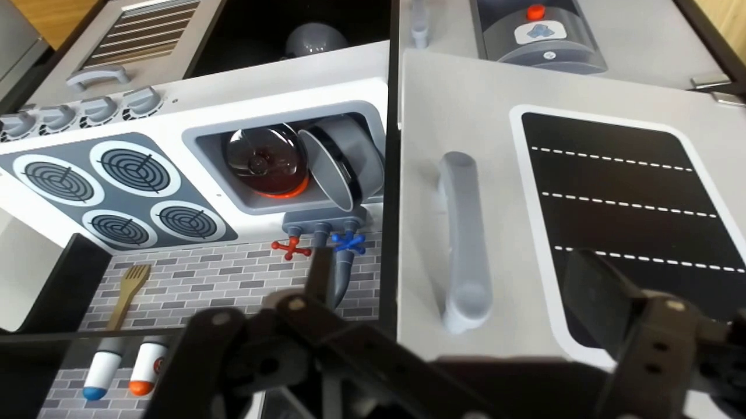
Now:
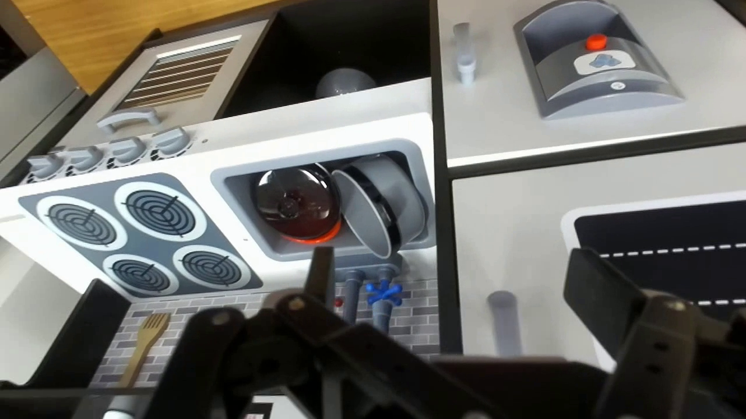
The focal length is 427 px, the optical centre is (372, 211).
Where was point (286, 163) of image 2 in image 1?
[254, 123]
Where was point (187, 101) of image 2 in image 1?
[155, 58]
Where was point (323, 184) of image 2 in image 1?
[290, 142]
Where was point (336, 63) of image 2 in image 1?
[306, 17]
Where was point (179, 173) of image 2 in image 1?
[151, 133]
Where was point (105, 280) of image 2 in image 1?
[85, 234]
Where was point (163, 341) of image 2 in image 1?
[145, 290]
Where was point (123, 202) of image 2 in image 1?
[99, 160]
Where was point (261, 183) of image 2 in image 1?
[231, 141]
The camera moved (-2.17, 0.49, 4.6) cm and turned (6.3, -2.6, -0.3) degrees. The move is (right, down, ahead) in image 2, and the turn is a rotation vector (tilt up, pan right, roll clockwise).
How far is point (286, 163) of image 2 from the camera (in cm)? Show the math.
In image 1: (254, 123)
Lens distortion: small
Without the rotation = (254, 123) rotated by (-6.3, 2.6, 0.3) degrees = (277, 171)
Parallax in x = 277 − 286 = -9 px, too small to triangulate
Depth by eye ≈ 48.2 cm
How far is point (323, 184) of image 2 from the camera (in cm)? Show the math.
In image 1: (290, 142)
Lens distortion: small
Without the rotation = (290, 142) rotated by (-6.3, 2.6, 0.3) degrees = (311, 190)
Parallax in x = 311 − 323 = -12 px
Pixels from centre = 311 − 372 = -61 px
Depth = (focal length × move right − pixels from centre × move ahead) ÷ parallax = (427 × (-2.17) − (-61) × 4.6) ÷ (-12) = (-926.59 − (-280.6)) ÷ (-12) = -645.99 ÷ (-12) = 53.8 cm
